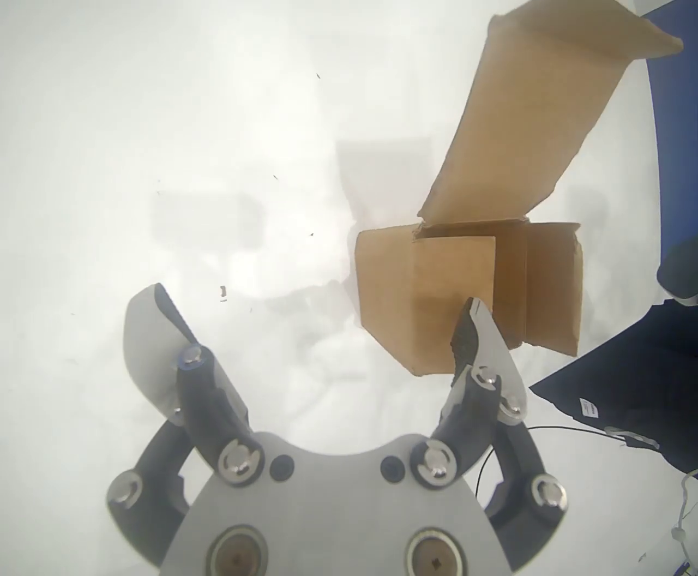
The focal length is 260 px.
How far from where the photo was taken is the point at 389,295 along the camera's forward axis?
159mm

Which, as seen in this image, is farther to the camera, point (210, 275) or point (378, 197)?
point (378, 197)

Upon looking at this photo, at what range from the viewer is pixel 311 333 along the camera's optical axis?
21.2cm

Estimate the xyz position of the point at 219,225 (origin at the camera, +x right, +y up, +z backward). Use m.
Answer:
(-0.085, 0.044, -0.183)

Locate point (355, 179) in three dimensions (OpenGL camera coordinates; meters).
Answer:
(0.012, 0.084, -0.200)

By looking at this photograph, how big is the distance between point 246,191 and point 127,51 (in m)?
0.115

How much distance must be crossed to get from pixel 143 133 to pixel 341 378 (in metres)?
0.231

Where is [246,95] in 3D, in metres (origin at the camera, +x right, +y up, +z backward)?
(-0.064, 0.131, -0.173)

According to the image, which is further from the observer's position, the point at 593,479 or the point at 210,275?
the point at 593,479

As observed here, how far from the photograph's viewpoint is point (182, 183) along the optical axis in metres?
0.173

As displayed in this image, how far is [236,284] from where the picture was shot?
0.192 metres

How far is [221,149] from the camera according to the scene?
175 millimetres

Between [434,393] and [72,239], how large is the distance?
0.316m

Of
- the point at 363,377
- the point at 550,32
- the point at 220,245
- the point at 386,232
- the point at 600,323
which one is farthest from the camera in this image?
the point at 600,323

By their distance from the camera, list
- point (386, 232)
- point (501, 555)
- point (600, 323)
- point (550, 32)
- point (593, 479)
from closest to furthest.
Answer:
point (501, 555) < point (550, 32) < point (386, 232) < point (600, 323) < point (593, 479)

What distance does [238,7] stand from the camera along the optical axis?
161 mm

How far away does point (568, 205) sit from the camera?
0.255 meters

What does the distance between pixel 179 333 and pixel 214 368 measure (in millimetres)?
15

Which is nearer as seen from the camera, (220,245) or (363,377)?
(220,245)

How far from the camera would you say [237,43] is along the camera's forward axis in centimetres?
16.6

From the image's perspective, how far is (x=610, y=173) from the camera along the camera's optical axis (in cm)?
26.3

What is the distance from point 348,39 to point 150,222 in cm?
19.3

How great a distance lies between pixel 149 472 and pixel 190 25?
245 mm
